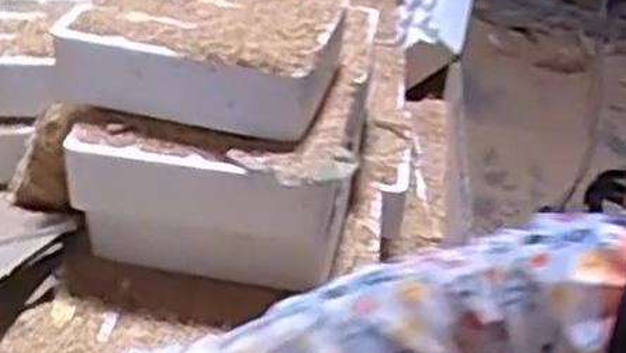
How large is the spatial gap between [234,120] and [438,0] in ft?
3.231

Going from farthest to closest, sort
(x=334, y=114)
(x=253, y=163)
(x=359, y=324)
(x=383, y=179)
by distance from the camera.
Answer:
(x=383, y=179)
(x=334, y=114)
(x=253, y=163)
(x=359, y=324)

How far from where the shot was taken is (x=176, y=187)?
2.674 feet

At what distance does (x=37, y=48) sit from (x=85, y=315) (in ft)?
1.017

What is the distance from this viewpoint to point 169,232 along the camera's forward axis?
0.854 m

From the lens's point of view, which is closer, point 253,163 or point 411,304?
point 411,304

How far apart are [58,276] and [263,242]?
0.692 ft

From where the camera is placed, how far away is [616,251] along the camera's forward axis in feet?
1.078

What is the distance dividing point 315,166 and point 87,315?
265mm

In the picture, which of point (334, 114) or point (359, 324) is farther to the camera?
point (334, 114)

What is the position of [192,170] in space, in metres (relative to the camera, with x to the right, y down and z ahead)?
(-0.108, -0.005, 0.810)

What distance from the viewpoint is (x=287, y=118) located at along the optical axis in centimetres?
84.1

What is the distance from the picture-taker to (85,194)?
841 mm

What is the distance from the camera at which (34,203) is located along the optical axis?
0.960 m

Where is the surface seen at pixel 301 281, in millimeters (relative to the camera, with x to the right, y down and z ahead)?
(-11, 103, 893)

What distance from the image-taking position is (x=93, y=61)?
0.848 m

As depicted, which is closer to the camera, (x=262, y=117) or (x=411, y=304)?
(x=411, y=304)

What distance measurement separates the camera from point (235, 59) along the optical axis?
2.624ft

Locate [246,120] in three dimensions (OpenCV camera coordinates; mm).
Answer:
(-62, -52, 849)

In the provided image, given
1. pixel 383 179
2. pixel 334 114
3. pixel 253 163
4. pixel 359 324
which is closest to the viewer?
pixel 359 324

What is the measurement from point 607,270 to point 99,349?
1.939 feet

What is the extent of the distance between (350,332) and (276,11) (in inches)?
22.01

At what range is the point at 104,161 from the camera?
0.818 metres
